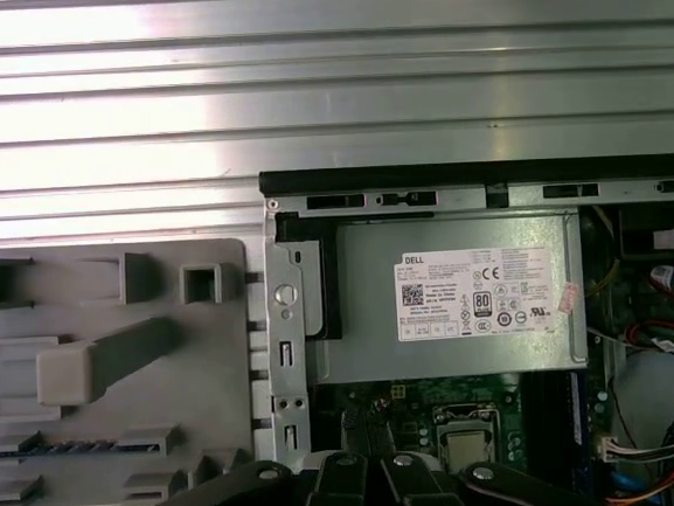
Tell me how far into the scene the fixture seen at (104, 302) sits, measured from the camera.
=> 0.340 m.
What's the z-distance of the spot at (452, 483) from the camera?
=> 0.118 m.
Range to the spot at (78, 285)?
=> 0.369 m.
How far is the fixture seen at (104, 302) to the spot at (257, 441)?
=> 0.163 m.
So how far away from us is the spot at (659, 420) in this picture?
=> 0.378 m.
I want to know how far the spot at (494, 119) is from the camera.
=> 0.388 m.
